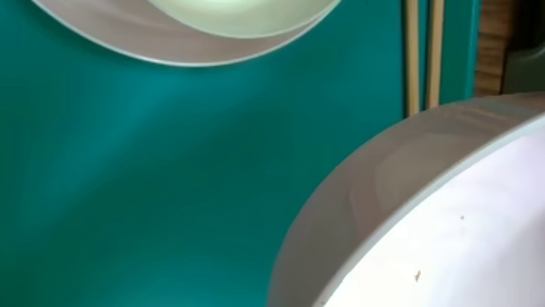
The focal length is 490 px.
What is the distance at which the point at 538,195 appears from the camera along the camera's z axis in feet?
0.39

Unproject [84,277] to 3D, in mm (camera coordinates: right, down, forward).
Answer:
(-93, 62, 235)

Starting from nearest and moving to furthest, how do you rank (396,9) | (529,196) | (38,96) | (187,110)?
(529,196) < (38,96) < (187,110) < (396,9)

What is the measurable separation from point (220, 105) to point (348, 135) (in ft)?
0.24

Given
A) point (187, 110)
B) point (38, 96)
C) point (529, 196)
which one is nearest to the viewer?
point (529, 196)

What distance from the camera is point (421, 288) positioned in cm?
12.3

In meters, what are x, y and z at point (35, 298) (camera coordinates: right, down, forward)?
(-0.116, 0.071, 0.229)

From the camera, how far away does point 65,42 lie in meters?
0.22

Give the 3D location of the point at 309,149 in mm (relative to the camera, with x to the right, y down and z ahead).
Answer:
(19, -2, 263)

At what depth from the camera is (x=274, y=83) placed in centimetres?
25.0

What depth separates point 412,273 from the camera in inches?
4.74

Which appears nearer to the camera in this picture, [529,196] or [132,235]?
[529,196]

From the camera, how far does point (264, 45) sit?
0.22m

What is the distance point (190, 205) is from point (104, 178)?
44mm

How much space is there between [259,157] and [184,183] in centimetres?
4.1

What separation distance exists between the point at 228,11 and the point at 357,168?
14.9cm

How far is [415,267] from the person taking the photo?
12.0 centimetres

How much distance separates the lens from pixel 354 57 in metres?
0.26

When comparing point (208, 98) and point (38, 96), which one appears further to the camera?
point (208, 98)

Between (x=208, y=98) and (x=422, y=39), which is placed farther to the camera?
(x=422, y=39)

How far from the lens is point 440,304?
126 millimetres

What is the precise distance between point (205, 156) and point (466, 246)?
150mm
